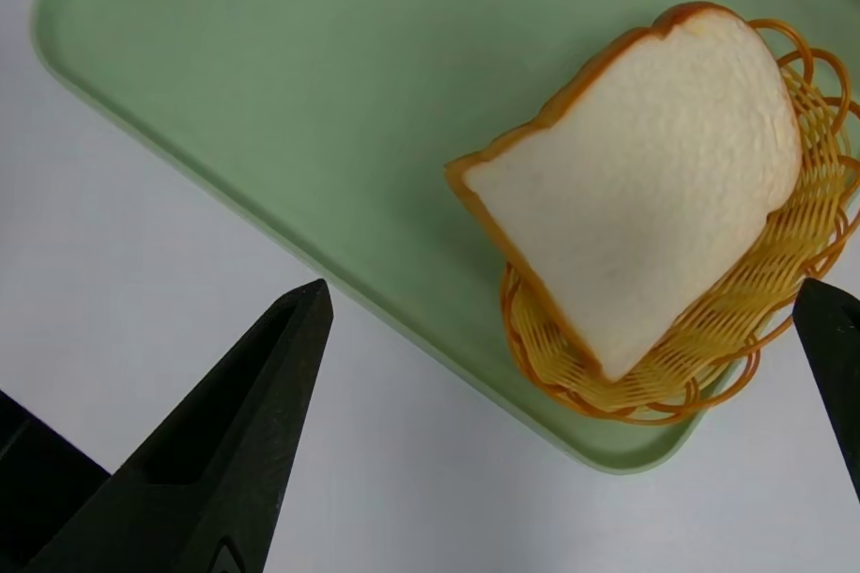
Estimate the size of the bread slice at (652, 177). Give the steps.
Actual size ≈ 13.0 cm
Edge pixels: (525, 278), (780, 78)
Size in pixels = √((780 - 525)² + (278 - 78)²) = 324 px
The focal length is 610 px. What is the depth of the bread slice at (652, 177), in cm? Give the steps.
Distance = focal length × actual size / size in pixels = 610 × 13.0 / 324 = 24.5 cm
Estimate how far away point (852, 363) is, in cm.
9.6
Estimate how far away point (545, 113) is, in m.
0.217
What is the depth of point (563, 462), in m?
0.290
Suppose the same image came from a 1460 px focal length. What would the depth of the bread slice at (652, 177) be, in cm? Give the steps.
Distance = focal length × actual size / size in pixels = 1460 × 13.0 / 324 = 58.6 cm
